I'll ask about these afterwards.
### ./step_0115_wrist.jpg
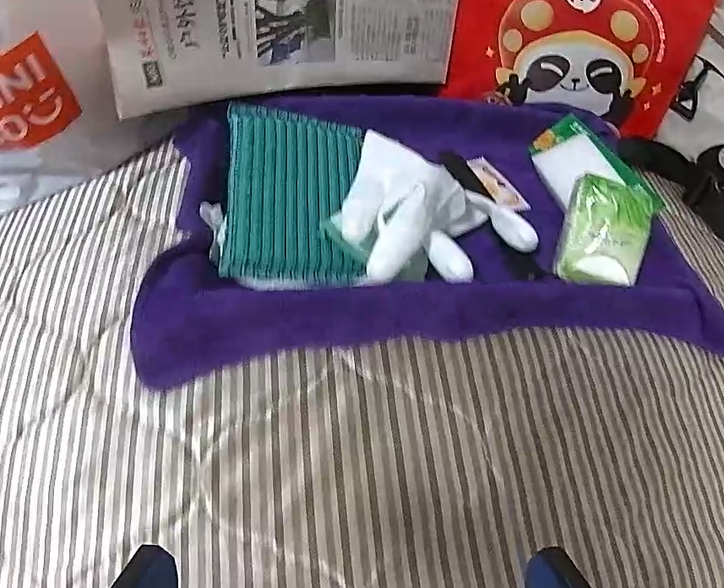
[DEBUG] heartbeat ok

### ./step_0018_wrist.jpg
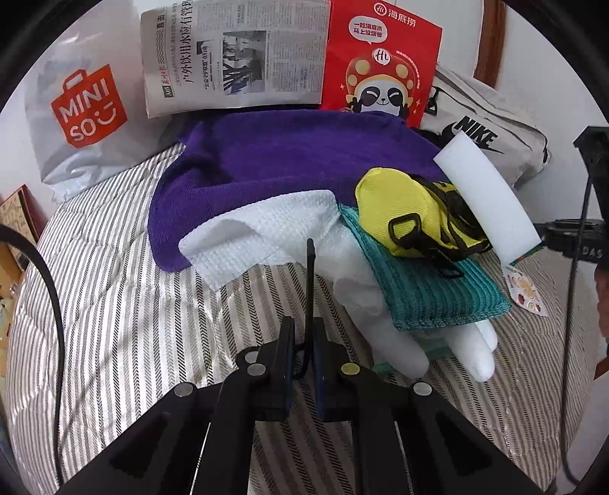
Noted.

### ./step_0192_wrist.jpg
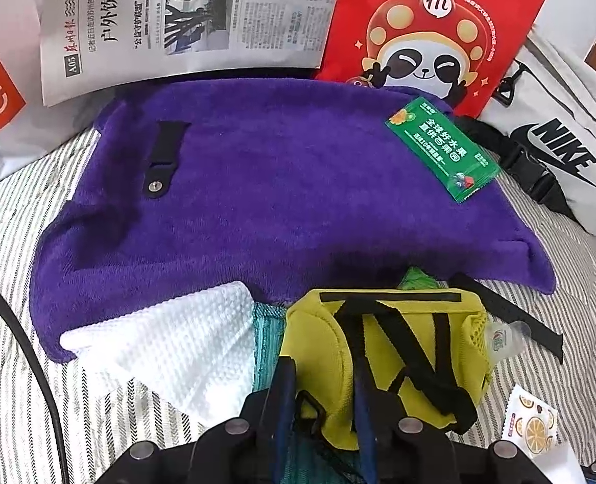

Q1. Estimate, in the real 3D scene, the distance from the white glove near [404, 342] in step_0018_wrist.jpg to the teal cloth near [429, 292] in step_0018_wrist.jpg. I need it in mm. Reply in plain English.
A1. The direct distance between the white glove near [404, 342] in step_0018_wrist.jpg and the teal cloth near [429, 292] in step_0018_wrist.jpg works out to 26mm.

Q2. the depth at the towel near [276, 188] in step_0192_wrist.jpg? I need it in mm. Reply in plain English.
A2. Along the camera's viewing axis, the towel near [276, 188] in step_0192_wrist.jpg is 235mm out.

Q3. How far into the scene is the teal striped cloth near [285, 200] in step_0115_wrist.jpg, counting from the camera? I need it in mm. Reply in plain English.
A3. The teal striped cloth near [285, 200] in step_0115_wrist.jpg has a depth from the camera of 306mm.

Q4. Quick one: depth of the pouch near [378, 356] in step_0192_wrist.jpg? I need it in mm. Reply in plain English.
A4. The range from the camera to the pouch near [378, 356] in step_0192_wrist.jpg is 120mm.

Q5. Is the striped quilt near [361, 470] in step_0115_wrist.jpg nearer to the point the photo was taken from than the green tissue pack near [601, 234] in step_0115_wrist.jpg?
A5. yes

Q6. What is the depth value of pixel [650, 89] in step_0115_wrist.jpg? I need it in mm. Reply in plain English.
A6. Pixel [650, 89] in step_0115_wrist.jpg has a depth from the camera of 416mm.

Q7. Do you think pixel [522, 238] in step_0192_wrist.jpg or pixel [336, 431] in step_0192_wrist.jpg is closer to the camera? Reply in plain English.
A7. In the depth comparison of pixel [522, 238] in step_0192_wrist.jpg and pixel [336, 431] in step_0192_wrist.jpg, the closer one is pixel [336, 431] in step_0192_wrist.jpg.

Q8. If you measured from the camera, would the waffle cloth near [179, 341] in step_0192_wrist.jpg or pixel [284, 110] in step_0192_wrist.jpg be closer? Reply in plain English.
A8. Between pixel [284, 110] in step_0192_wrist.jpg and the waffle cloth near [179, 341] in step_0192_wrist.jpg, the nearer to the camera turns out to be the waffle cloth near [179, 341] in step_0192_wrist.jpg.

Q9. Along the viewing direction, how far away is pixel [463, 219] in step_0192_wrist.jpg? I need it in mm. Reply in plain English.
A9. Pixel [463, 219] in step_0192_wrist.jpg is at a depth of 251mm.

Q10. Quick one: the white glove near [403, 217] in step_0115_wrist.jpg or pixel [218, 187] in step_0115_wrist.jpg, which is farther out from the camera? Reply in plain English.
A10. Comparing how far pixel [218, 187] in step_0115_wrist.jpg and the white glove near [403, 217] in step_0115_wrist.jpg are from the camera, the farther is pixel [218, 187] in step_0115_wrist.jpg.

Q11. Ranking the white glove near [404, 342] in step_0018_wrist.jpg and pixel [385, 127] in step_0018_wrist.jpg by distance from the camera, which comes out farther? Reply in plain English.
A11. Of the white glove near [404, 342] in step_0018_wrist.jpg and pixel [385, 127] in step_0018_wrist.jpg, the one with the larger depth is pixel [385, 127] in step_0018_wrist.jpg.

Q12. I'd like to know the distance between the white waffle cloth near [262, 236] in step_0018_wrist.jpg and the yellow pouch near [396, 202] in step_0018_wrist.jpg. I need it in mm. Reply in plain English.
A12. The white waffle cloth near [262, 236] in step_0018_wrist.jpg and the yellow pouch near [396, 202] in step_0018_wrist.jpg sit about 75mm from each other.

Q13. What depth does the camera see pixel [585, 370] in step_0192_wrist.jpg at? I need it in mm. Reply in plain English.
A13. Along the camera's viewing axis, pixel [585, 370] in step_0192_wrist.jpg is 184mm out.

